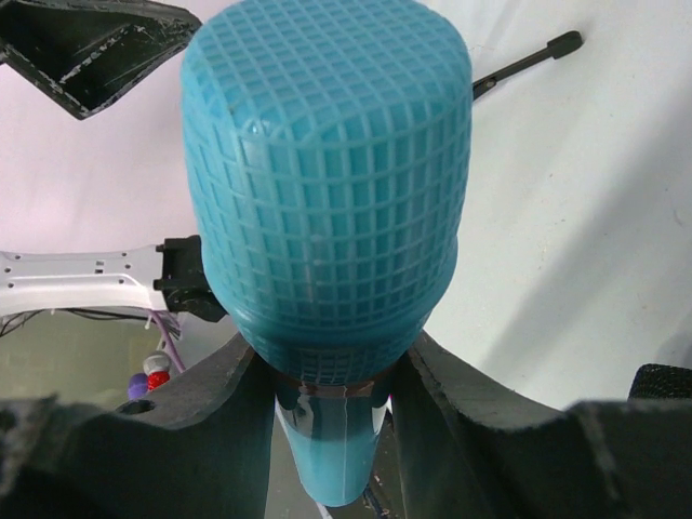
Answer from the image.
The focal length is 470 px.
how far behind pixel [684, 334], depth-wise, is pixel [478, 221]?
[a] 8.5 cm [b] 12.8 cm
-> [b] 12.8 cm
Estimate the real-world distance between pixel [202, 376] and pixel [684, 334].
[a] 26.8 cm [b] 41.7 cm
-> [a] 26.8 cm
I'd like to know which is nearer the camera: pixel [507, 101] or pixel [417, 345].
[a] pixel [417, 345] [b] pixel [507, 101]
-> [a] pixel [417, 345]
